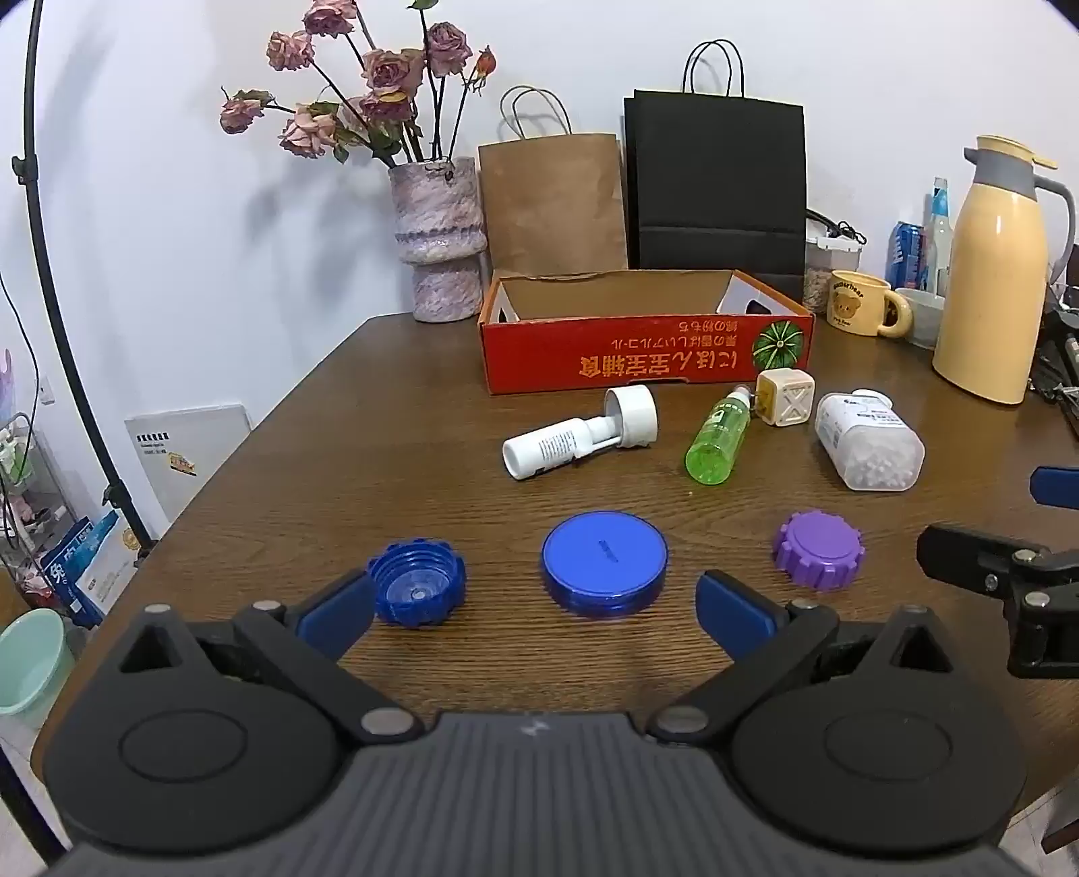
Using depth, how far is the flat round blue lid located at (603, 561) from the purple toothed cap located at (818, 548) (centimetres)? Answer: About 12.1cm.
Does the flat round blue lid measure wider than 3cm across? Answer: Yes.
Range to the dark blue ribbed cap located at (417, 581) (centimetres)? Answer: About 25.2cm.
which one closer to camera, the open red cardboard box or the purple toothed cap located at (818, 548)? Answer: The purple toothed cap.
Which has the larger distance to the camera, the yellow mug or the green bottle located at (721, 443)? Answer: The yellow mug.
